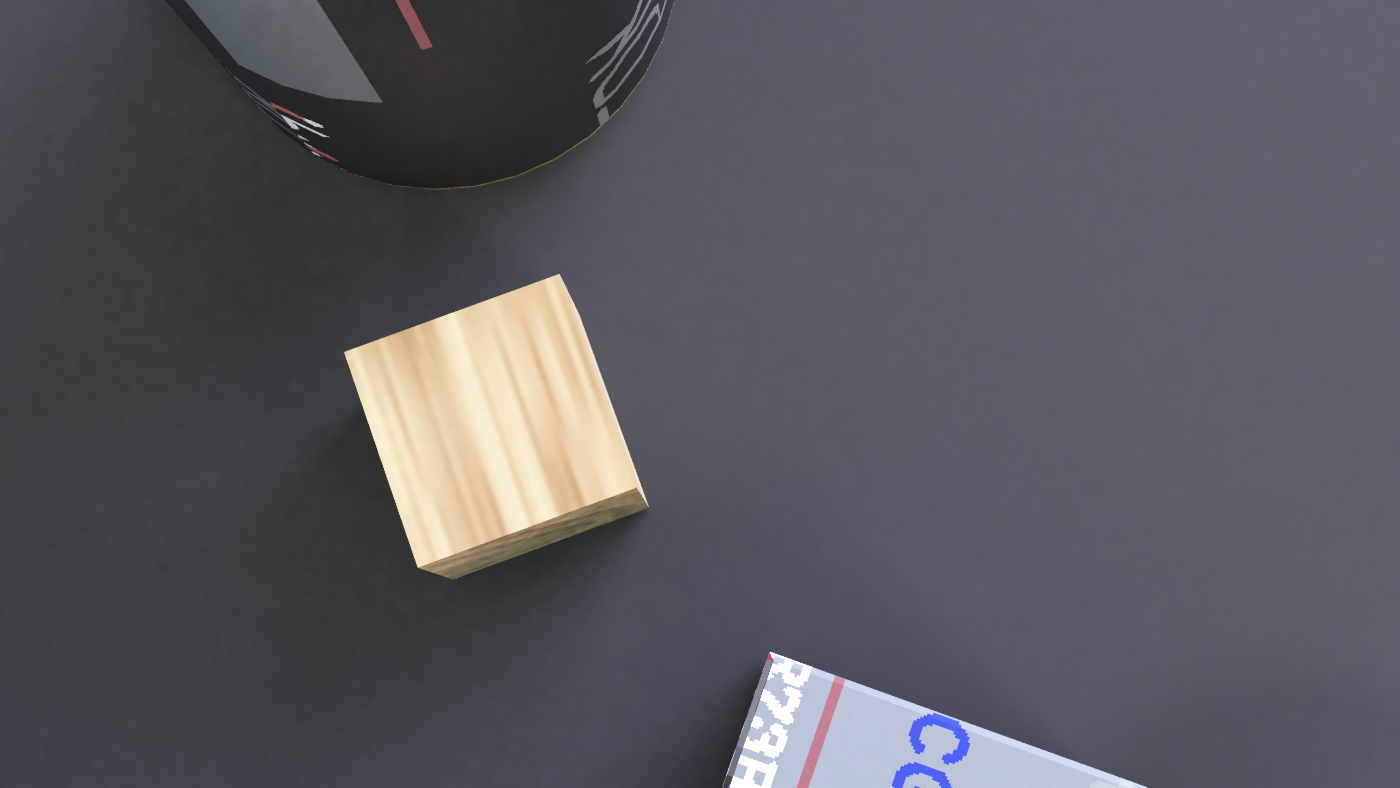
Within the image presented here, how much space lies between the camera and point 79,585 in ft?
0.90

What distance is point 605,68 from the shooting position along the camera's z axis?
0.26m

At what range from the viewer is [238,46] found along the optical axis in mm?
224

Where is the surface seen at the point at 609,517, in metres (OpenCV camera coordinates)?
(-0.012, 0.016, 0.266)

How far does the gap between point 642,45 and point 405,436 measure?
62 millimetres

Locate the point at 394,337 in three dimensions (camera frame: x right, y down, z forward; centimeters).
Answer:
(-3.8, -0.7, 24.8)

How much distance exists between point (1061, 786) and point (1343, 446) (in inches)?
2.90

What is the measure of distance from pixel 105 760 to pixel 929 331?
126 mm

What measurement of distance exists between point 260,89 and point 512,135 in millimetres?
32

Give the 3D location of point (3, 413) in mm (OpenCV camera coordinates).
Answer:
(-96, 3, 277)

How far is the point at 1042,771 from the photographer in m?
0.23

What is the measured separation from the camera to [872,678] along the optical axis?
268 millimetres

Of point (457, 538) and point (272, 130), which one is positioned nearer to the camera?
point (457, 538)

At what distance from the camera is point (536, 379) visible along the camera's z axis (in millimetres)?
247

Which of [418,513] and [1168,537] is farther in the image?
[1168,537]

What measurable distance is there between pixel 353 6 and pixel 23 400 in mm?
104

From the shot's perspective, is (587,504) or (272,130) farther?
(272,130)

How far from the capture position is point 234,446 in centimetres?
27.5

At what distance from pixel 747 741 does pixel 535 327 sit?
5.8cm

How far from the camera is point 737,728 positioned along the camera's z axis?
26.8 cm

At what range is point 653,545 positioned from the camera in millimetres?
272
